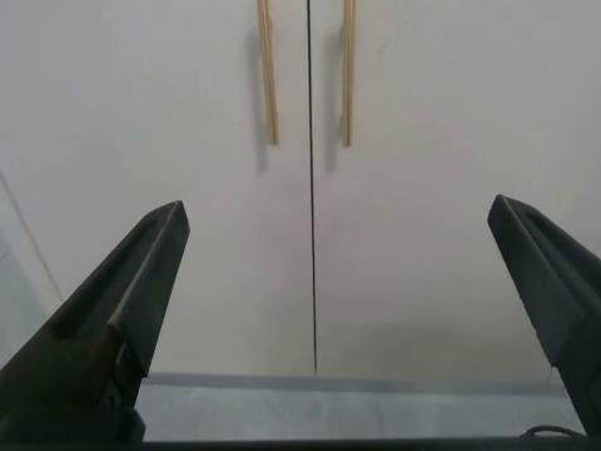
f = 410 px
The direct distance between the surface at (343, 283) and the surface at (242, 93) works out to 12 inches.
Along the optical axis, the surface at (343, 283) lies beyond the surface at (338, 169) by 4 inches.
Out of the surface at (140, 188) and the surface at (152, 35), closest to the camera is the surface at (152, 35).
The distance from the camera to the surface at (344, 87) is 17 inches.
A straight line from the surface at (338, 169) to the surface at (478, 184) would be 7 inches long.
